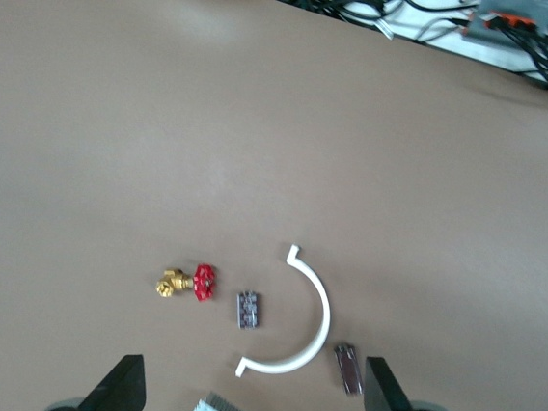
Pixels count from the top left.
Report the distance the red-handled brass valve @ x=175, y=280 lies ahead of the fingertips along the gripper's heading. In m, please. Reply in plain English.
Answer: The forward offset of the red-handled brass valve @ x=175, y=280 from the gripper's fingertips along the tool axis is 0.352 m.
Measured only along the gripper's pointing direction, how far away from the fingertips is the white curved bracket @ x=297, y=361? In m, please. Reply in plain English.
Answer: Counting only the direction the gripper points, the white curved bracket @ x=297, y=361 is ahead of the jaw tips by 0.339 m.
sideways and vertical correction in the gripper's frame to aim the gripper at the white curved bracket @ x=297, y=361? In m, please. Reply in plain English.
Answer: The sideways and vertical offset from the gripper's axis to the white curved bracket @ x=297, y=361 is 0.037 m to the right and 0.141 m down.
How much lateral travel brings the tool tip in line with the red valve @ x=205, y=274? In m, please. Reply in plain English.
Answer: To line the gripper up with the red valve @ x=205, y=274, it needs to move 0.089 m to the left.
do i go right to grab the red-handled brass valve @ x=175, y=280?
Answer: no
